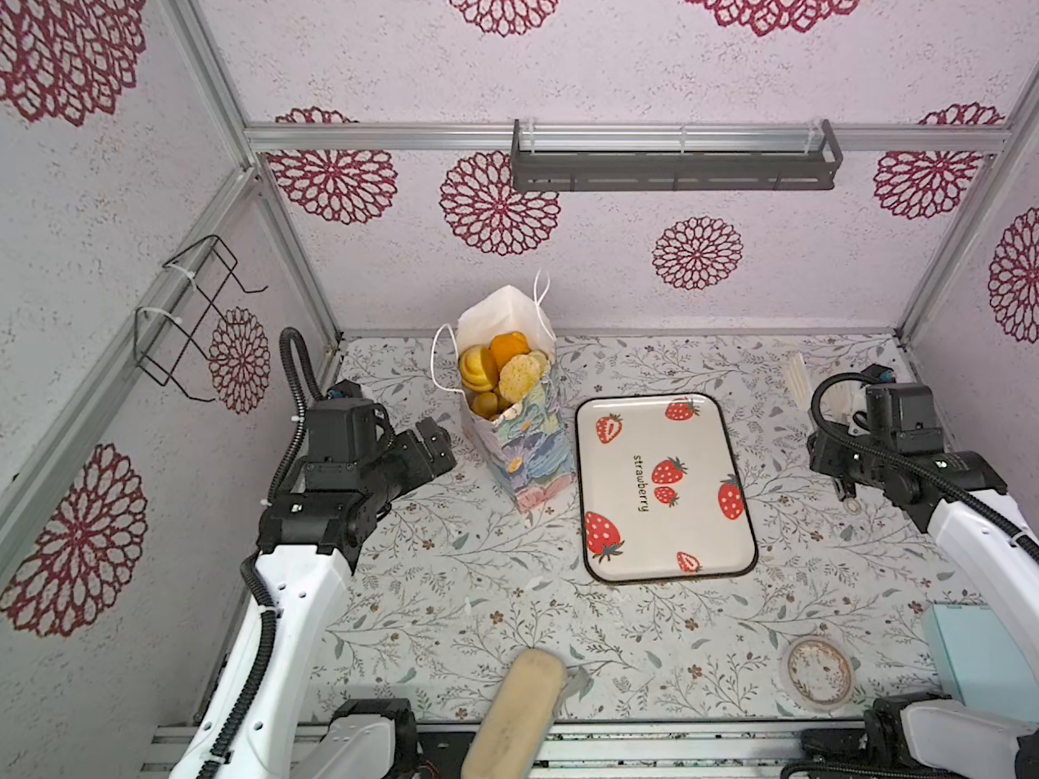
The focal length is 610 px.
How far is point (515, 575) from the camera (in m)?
0.924
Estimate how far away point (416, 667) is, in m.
0.836
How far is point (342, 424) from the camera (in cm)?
56.6
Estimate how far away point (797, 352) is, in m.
1.216
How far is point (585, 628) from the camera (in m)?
0.871
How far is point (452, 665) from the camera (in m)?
0.838
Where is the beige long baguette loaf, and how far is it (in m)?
(528, 688), 0.792 m
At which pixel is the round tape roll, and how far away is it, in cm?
(817, 673), 83.2 cm
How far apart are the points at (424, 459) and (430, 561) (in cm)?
30.9
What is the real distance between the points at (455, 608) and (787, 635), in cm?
47.9
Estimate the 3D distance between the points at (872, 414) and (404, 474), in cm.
52.0
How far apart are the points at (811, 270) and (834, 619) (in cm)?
64.3
